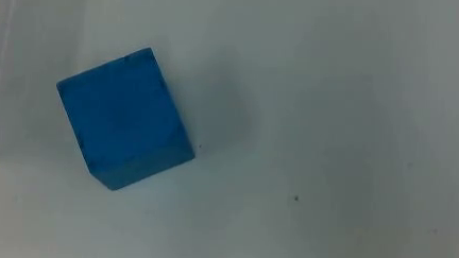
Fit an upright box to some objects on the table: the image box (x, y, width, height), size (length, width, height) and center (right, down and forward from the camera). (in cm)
- blue cube: [57, 49, 137, 141], [5.0, 4.9, 5.3], [-5.0, 0.0, 33.5] cm

